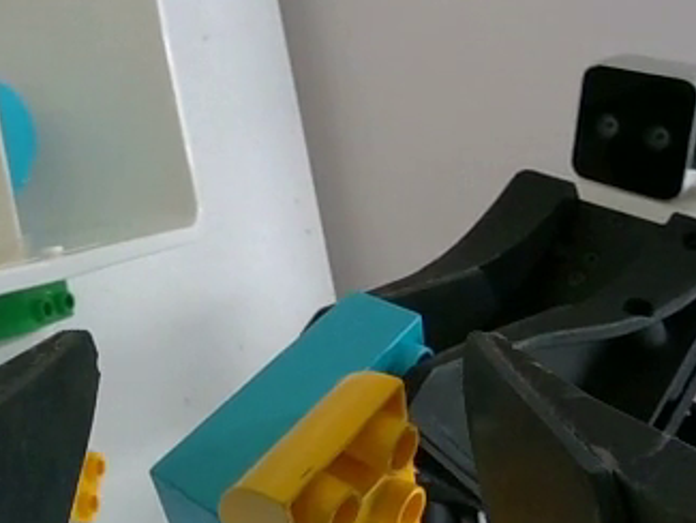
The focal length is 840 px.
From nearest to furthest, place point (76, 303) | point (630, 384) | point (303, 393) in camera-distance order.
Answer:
point (303, 393) < point (630, 384) < point (76, 303)

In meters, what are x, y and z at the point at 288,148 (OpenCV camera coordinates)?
(-0.053, -0.098, 0.733)

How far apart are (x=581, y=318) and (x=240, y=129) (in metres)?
0.467

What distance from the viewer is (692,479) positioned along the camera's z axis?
0.084 metres

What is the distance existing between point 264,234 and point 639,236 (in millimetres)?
431

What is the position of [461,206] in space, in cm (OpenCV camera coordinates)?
(10.7, -5.1, 79.5)

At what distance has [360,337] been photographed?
0.180 metres

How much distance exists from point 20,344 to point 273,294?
295 millimetres

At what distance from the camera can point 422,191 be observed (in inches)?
31.70

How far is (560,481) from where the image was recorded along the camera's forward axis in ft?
0.310

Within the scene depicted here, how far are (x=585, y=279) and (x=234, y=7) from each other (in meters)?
0.491

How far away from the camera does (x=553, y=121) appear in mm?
760

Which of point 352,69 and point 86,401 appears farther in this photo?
point 352,69

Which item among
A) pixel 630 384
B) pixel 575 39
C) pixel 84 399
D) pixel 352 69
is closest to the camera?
pixel 84 399

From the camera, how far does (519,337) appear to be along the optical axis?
0.650ft

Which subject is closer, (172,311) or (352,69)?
(172,311)

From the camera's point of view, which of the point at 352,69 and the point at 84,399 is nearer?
the point at 84,399

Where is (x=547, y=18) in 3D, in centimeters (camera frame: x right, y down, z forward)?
(17.7, -21.6, 74.8)

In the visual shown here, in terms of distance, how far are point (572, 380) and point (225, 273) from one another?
391 mm

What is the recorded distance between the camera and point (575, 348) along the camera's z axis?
0.703 ft

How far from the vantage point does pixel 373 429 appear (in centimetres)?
14.3

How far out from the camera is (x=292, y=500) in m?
0.129

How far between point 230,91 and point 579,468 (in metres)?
0.580
